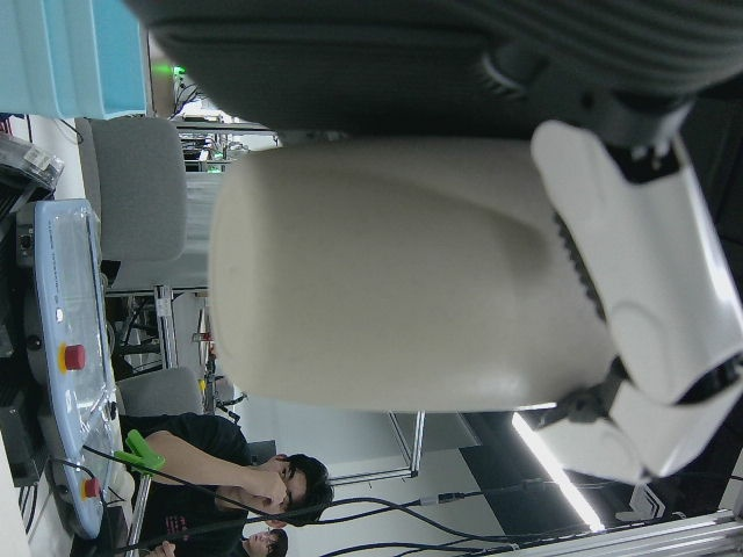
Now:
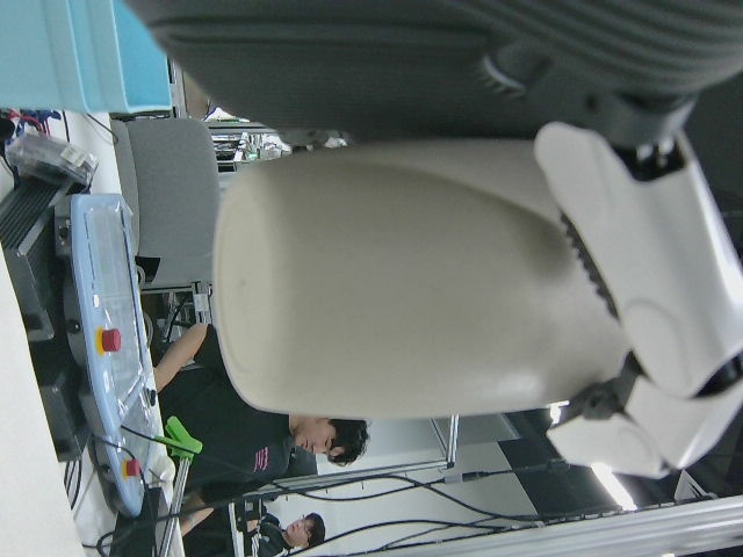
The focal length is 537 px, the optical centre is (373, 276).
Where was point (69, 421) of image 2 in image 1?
[26, 444]
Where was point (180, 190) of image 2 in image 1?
[145, 192]
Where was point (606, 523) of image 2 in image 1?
[580, 545]
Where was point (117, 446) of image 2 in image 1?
[76, 465]
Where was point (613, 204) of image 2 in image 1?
moved
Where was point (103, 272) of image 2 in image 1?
[67, 283]
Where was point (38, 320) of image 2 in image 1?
out of view
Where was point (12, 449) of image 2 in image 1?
out of view
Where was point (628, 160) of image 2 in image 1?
on the gripper
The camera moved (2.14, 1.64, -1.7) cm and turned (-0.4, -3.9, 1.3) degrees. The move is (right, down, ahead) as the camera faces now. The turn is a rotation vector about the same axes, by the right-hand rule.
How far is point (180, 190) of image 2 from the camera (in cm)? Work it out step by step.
Same point in image 1: (145, 192)
Lens distortion: small
Corrected for the turn = (145, 192) rotated by (0.4, 3.9, -1.3) degrees = (185, 195)
Shift in x = 185 - 180 = 5 px, too small to triangulate
Depth ≈ 167.7 cm
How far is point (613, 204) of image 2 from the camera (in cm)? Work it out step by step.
Same point in image 1: it moved, so can't triangulate
Depth ≈ 8.0 cm
